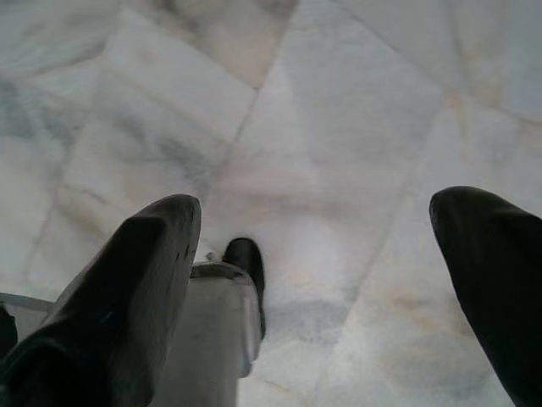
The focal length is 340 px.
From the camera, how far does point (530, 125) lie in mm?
642

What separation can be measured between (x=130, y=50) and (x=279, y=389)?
698 millimetres

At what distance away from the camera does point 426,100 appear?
643mm

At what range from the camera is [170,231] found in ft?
0.24

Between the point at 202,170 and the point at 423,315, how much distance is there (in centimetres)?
49.0

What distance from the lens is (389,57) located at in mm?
644

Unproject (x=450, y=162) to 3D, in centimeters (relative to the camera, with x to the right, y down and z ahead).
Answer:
(33.5, -7.0, 64.1)

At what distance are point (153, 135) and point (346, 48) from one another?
15.66 inches

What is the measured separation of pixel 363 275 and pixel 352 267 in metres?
0.03

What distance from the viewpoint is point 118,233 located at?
0.233 ft

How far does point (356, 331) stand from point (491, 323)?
61.2cm

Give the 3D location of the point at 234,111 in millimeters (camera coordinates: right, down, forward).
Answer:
(-71, -164, 641)

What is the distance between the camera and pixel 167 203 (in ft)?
0.29

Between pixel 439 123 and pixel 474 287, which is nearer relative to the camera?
pixel 474 287

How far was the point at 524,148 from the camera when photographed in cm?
64.1

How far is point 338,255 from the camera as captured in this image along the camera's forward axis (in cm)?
63.6

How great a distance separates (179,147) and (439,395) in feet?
2.19

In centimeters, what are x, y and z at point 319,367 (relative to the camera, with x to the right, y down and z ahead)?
(8.9, 31.3, 63.8)

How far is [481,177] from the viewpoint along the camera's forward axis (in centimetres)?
64.0

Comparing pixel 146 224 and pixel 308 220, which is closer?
pixel 146 224
